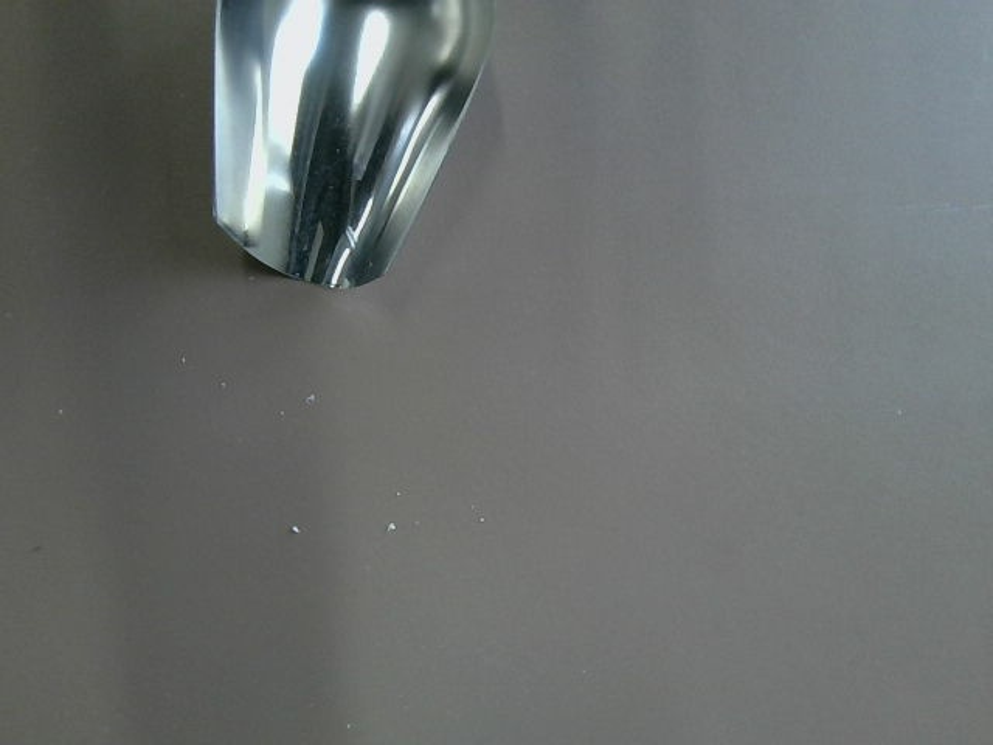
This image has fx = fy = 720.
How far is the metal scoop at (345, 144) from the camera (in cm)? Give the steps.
Actual size: about 8.8 cm
Edge pixels: (213, 144), (450, 144)
Apparent size = 450 - 213 = 237 px
Distance = focal length * actual size / apparent size = 720 * 8.8 / 237 = 26.7 cm
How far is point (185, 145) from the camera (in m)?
0.288
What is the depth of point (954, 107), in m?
0.299
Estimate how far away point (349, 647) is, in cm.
30.2
